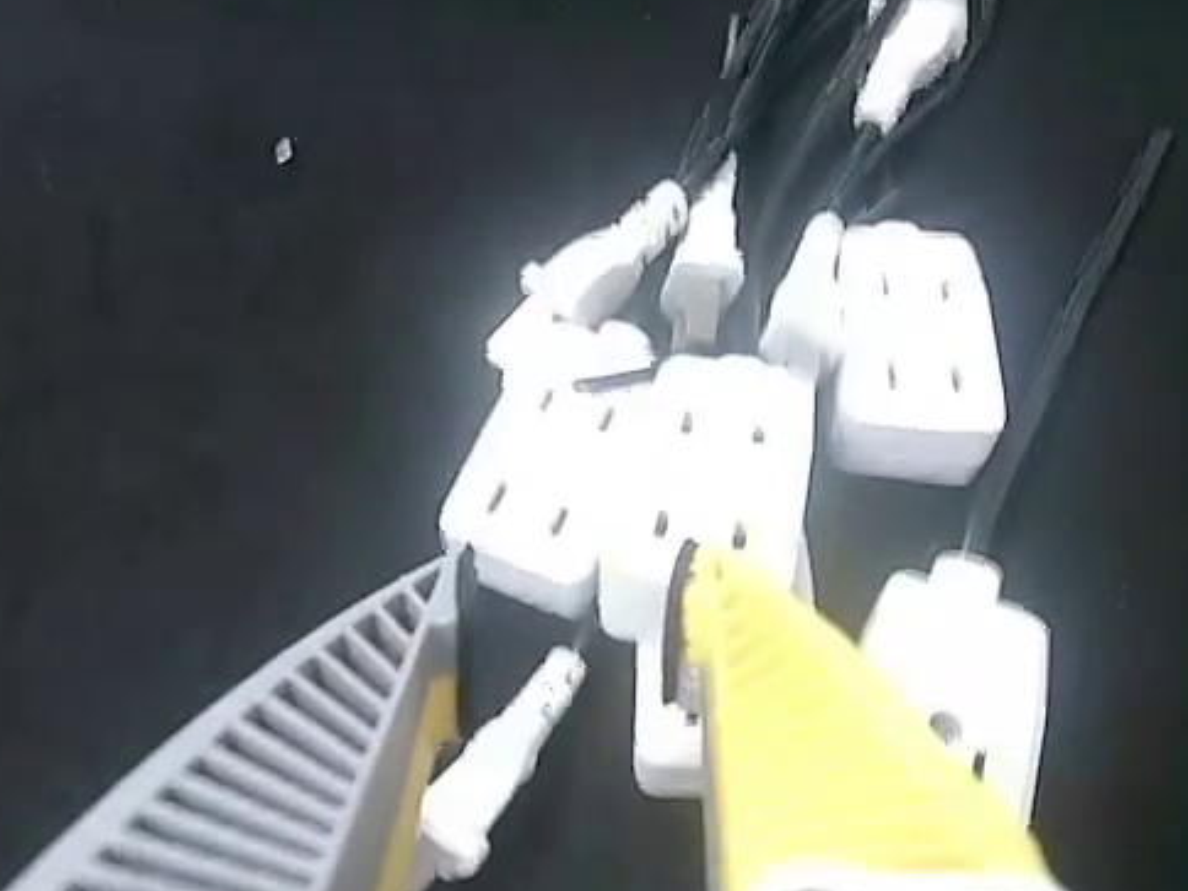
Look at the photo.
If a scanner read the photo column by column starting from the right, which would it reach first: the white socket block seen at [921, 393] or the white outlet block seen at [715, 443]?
the white socket block

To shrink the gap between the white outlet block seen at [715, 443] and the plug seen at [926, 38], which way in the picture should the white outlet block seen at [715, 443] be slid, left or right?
right

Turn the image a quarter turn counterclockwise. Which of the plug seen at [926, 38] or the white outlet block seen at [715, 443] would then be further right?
the white outlet block

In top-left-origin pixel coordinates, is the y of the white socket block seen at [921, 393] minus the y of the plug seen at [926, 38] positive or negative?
positive

